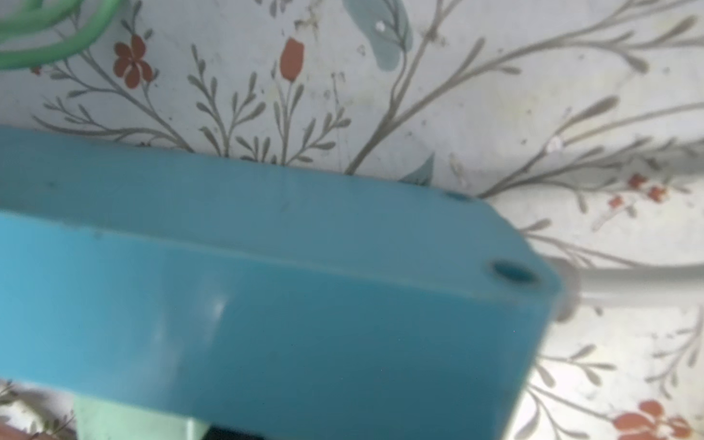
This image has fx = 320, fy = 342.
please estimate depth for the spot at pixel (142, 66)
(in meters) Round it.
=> 0.09 metres
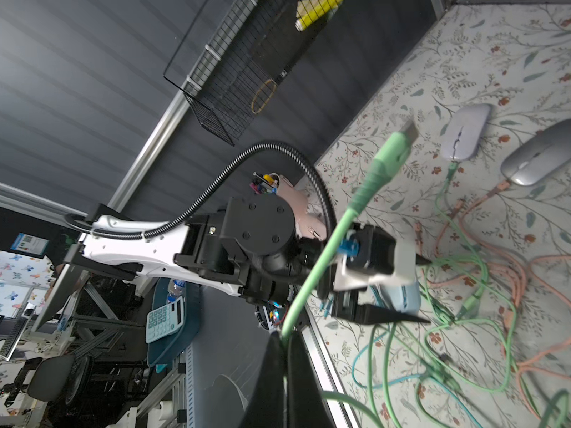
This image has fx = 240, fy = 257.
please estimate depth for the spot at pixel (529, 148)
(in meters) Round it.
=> 0.35 metres
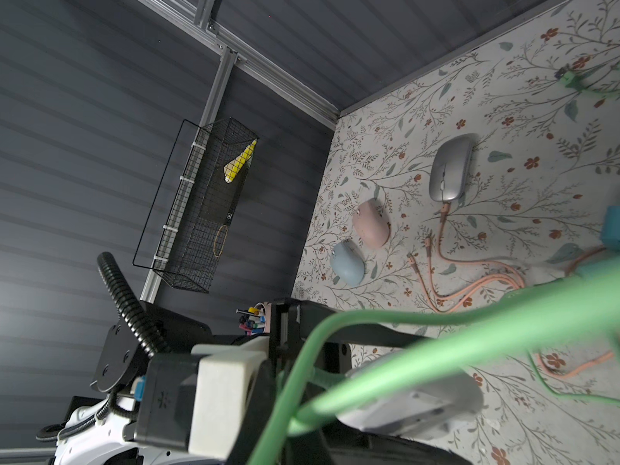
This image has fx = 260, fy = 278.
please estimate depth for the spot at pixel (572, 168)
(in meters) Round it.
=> 0.36 metres
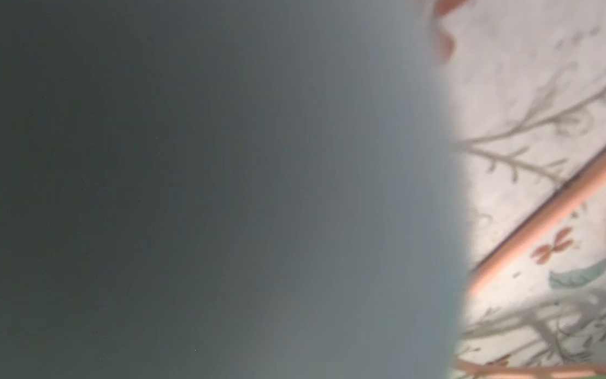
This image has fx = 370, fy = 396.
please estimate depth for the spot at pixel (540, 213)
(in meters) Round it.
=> 0.10 metres
